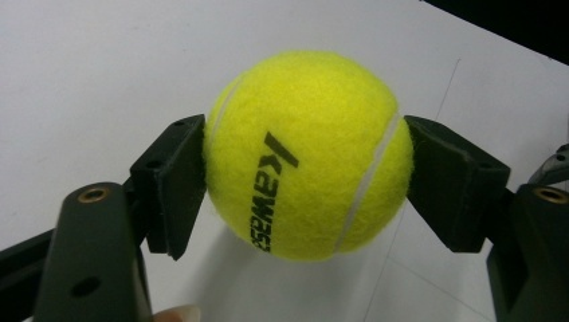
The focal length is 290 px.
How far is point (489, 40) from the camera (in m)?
0.257
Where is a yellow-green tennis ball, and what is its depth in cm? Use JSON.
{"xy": [309, 146], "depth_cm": 7.5}
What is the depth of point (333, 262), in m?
0.145
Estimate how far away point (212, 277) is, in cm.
13.3
